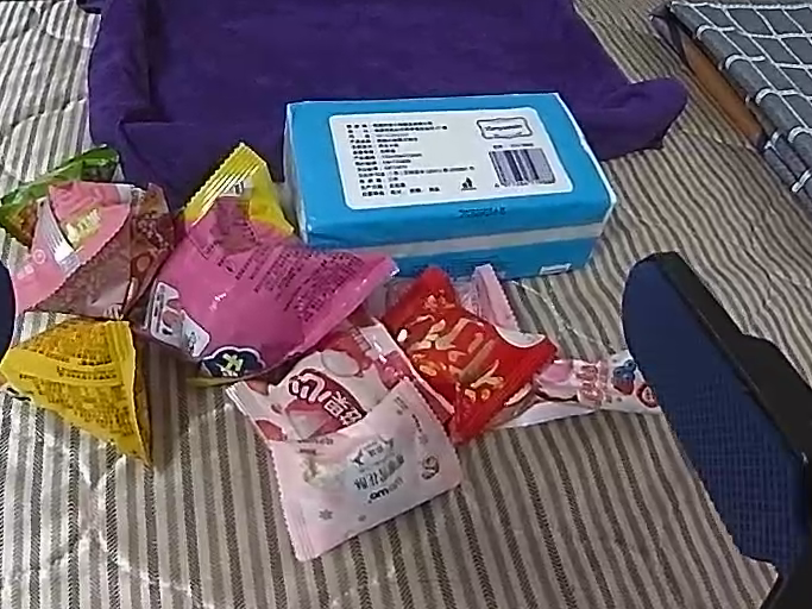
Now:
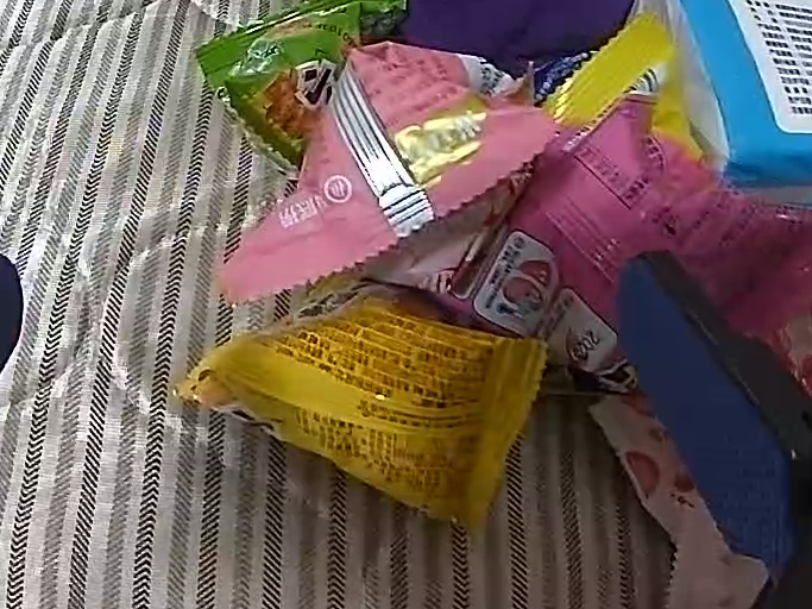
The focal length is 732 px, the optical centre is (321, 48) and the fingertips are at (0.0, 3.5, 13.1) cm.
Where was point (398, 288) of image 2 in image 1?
[91, 316]
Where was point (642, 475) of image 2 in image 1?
[268, 433]
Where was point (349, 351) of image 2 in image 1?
[51, 342]
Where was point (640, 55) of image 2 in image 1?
[231, 173]
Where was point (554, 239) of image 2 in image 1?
[177, 284]
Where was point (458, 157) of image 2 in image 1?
[89, 237]
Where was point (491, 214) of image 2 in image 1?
[135, 271]
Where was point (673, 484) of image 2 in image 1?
[281, 433]
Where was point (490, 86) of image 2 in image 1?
[125, 201]
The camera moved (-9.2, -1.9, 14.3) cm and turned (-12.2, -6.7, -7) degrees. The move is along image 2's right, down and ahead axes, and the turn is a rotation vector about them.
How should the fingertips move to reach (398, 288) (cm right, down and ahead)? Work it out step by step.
In image 1: (91, 316)
Lens distortion: too large to triangulate
Estimated depth ≈ 17.9 cm
Right of the camera ≈ 2.0 cm
Down from the camera ≈ 6.1 cm
Offset = (right, down, depth) − fingertips = (2.0, 6.1, 17.9) − (0.0, 3.5, 13.1) = (2.0, 2.6, 4.8) cm
Between the fingers? no
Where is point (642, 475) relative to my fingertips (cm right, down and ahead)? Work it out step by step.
In image 1: (268, 433)
Lens distortion: too large to triangulate
Estimated depth ≈ 15.7 cm
Right of the camera ≈ 8.6 cm
Down from the camera ≈ 11.4 cm
Offset = (right, down, depth) − fingertips = (8.6, 11.4, 15.7) − (0.0, 3.5, 13.1) = (8.6, 7.9, 2.6) cm
Between the fingers? no
